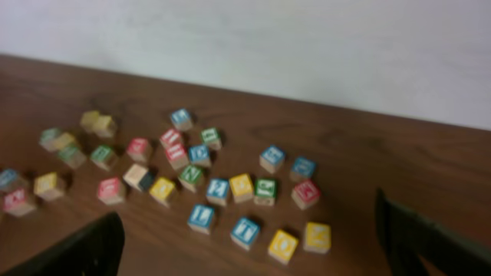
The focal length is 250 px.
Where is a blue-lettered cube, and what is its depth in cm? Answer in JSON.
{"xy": [244, 234], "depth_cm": 34.6}
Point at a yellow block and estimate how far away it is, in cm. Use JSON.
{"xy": [241, 183], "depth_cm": 39.3}
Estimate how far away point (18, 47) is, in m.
0.694
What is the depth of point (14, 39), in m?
0.672
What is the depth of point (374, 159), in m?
0.437
